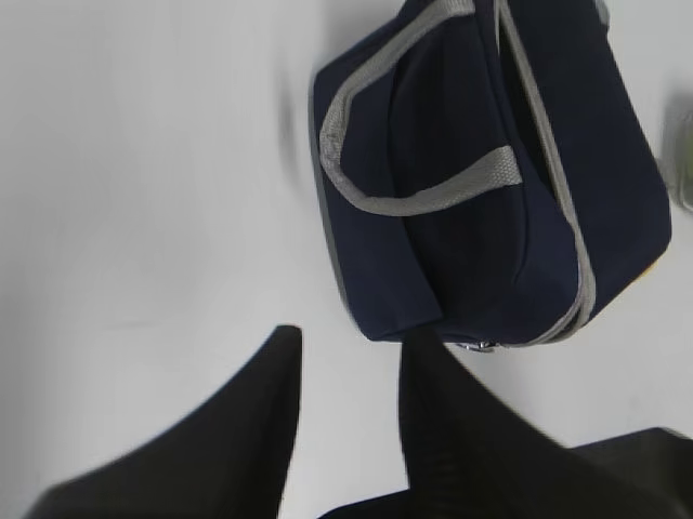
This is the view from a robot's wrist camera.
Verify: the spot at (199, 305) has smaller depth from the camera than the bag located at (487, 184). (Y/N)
N

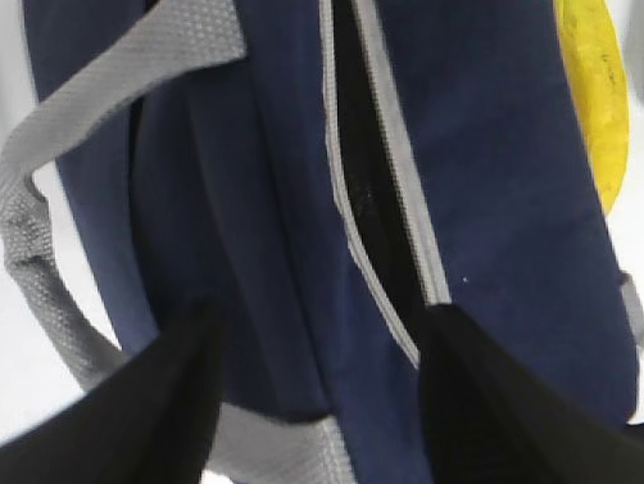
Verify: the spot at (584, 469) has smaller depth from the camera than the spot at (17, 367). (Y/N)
Y

